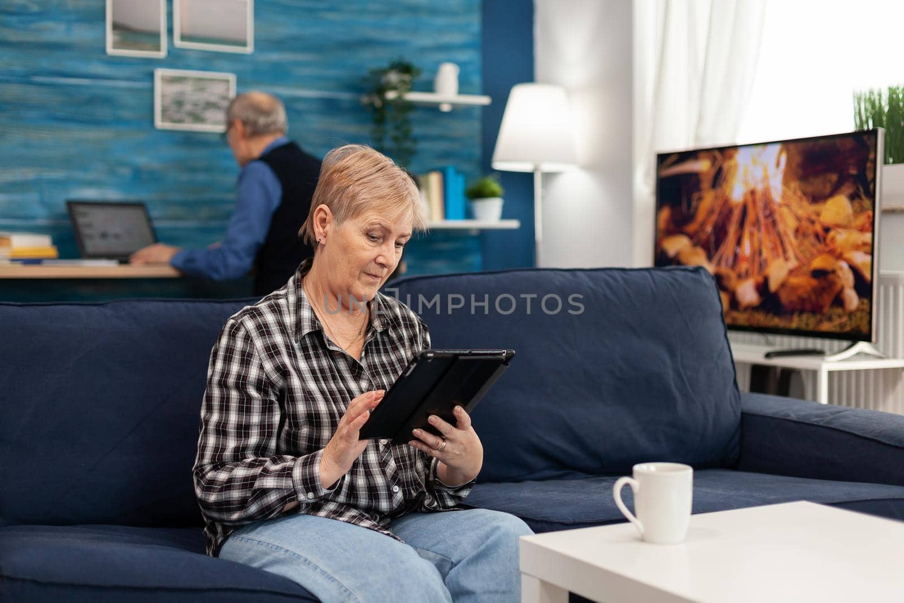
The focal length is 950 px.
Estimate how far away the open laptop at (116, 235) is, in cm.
377.9
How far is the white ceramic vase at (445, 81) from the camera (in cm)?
433.2
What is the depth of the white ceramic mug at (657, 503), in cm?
114.3
